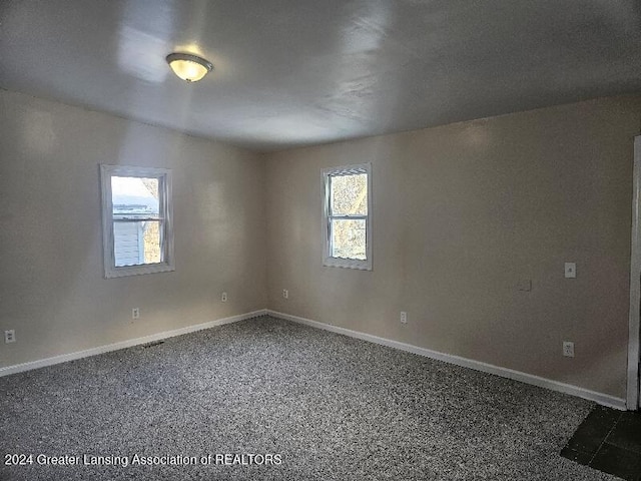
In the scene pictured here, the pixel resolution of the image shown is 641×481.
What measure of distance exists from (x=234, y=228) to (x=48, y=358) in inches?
100

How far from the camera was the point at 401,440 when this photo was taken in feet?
8.48

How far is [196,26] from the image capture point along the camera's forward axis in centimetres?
236

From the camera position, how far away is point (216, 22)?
2289mm

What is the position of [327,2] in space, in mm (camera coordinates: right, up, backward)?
(32, 1170, -1996)

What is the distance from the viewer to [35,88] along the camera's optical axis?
367cm

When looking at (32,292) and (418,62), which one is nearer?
(418,62)

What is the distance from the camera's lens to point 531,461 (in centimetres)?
235

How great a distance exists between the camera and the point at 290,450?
2.49 meters

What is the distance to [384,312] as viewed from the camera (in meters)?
4.57

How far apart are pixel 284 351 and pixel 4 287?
2729 millimetres

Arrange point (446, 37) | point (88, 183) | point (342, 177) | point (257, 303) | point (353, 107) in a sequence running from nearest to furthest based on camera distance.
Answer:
1. point (446, 37)
2. point (353, 107)
3. point (88, 183)
4. point (342, 177)
5. point (257, 303)

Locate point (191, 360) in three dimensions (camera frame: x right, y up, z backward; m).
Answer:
(-1.30, -1.21, -4.11)

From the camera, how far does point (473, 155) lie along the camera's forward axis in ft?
12.2

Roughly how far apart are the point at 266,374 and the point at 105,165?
2.80m

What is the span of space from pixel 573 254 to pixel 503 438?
154 cm

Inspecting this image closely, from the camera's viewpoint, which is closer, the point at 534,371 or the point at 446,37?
the point at 446,37

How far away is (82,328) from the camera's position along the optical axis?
4250 mm

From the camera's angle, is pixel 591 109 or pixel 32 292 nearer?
pixel 591 109

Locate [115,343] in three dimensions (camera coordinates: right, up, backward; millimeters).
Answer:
(-2262, -1134, -4484)

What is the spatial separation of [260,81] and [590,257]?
113 inches

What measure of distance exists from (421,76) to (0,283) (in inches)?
160

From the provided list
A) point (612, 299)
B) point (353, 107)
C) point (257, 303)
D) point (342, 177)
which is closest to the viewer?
point (612, 299)
